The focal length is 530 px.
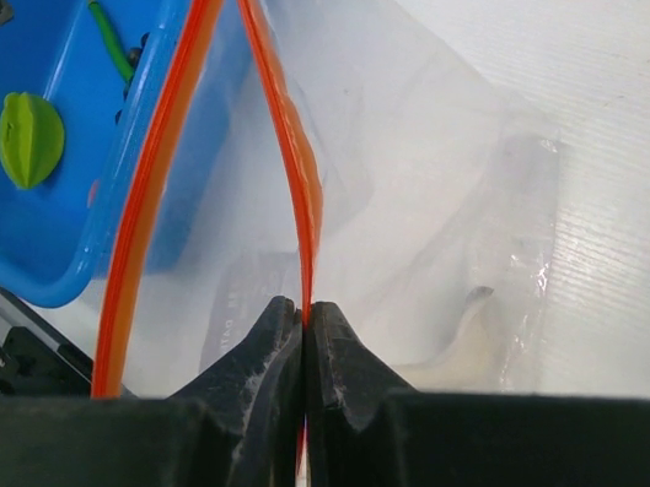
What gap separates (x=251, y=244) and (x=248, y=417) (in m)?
0.363

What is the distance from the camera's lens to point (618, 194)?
32.5cm

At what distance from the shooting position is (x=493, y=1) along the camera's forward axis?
0.375 metres

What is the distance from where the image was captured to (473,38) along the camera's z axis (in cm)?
37.7

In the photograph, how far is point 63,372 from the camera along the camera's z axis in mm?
485

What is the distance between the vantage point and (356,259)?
1.278ft

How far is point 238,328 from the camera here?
423 mm

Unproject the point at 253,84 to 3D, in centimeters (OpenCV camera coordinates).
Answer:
(-6.0, -13.4, 44.3)

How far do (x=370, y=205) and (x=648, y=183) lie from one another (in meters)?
0.176

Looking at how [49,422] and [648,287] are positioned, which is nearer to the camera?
[49,422]

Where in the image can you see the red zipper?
(161, 162)

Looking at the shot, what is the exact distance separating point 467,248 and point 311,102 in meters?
0.171

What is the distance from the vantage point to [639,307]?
0.312 meters

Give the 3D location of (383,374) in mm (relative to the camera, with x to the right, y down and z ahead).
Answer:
(10, 23, 93)

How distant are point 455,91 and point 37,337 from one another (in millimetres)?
446

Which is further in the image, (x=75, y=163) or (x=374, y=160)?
(x=75, y=163)

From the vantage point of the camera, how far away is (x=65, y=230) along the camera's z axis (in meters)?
0.509

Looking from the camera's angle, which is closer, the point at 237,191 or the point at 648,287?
the point at 648,287
